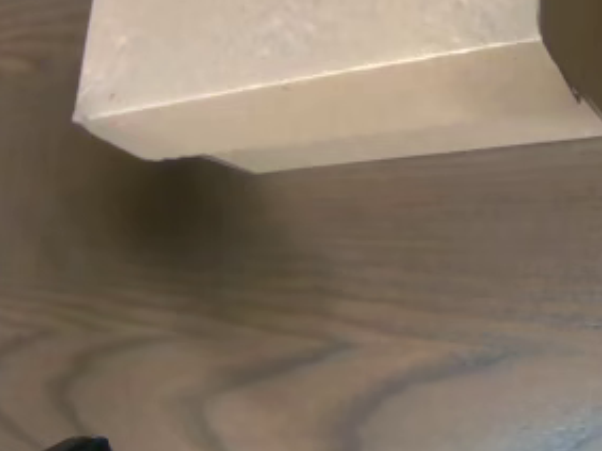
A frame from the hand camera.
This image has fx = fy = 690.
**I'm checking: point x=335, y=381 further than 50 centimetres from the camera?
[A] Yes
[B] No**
B

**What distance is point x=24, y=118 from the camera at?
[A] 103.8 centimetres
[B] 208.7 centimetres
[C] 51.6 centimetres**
C

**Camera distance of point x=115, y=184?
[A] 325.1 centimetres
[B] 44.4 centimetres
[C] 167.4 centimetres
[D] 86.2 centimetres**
B

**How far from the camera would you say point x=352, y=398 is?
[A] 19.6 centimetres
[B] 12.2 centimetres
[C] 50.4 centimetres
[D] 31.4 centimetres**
D

